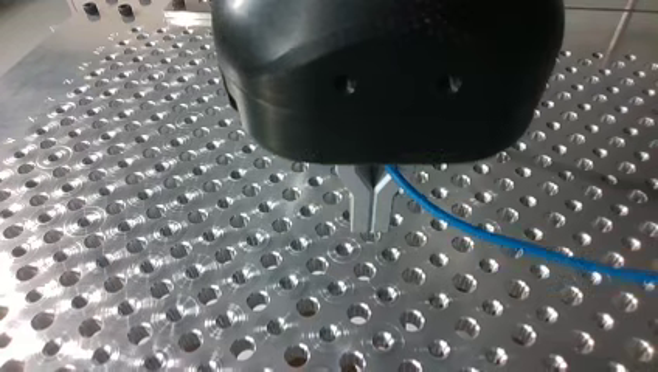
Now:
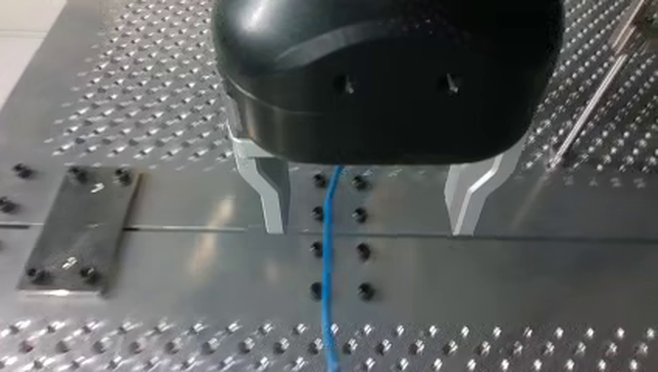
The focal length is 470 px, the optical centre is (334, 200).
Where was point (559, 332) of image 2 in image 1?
[631, 57]
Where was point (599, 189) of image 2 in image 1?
out of view
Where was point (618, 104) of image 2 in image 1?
out of view
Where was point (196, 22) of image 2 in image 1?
out of view
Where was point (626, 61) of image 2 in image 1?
out of view
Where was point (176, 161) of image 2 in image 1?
out of view
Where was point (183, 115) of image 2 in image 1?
out of view
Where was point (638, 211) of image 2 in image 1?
out of view
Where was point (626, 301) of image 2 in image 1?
out of view
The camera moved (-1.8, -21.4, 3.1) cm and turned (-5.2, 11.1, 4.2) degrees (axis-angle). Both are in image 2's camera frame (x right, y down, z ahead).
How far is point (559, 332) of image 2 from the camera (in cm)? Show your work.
Same point in image 1: (631, 57)
Lens distortion: small
Without the rotation = (631, 57) rotated by (5.2, -11.1, -4.2) degrees = (512, 8)
Parallax in y = 8 - 332 = -324 px
Pixels from centre = 8 - 200 = -192 px
Depth = (focal length × move down - pixels from centre × move ahead) / parallax = (470 × (-21.4) - (-192) × 3.1) / (-324) = (-10058 - (-595.2)) / (-324) = -9462.8 / (-324) = 29.2 cm
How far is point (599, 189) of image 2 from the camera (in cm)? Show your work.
Same point in image 1: out of view, so can't triangulate
Depth by eye ≈ 37.1 cm
